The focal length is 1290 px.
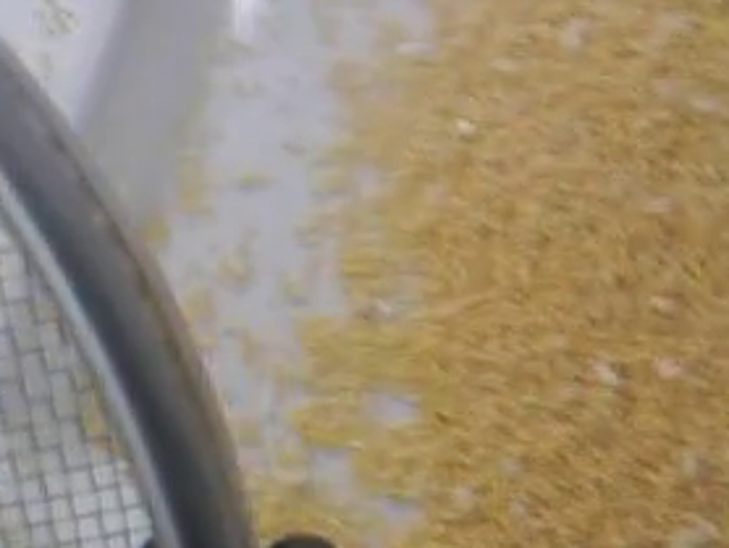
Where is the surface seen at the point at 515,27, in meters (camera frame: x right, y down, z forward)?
(0.024, -0.040, 0.221)

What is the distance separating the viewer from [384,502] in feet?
0.728

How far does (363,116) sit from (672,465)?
0.077 metres

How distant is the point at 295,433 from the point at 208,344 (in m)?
0.023

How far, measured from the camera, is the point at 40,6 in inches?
9.29

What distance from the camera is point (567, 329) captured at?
0.714ft

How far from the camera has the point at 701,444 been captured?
0.215 meters

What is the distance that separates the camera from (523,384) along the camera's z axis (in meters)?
0.219

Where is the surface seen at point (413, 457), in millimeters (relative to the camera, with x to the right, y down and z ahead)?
(8, 31, 221)

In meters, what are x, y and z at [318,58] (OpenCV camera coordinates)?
(-0.008, -0.037, 0.228)

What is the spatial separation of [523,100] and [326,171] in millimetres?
35

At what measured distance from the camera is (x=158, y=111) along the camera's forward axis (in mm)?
233

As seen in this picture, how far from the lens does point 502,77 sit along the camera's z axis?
0.726ft

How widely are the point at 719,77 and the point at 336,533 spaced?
0.097m

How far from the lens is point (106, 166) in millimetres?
234

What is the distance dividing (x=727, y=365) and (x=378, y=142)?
67 millimetres

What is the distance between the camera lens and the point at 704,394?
8.45 inches
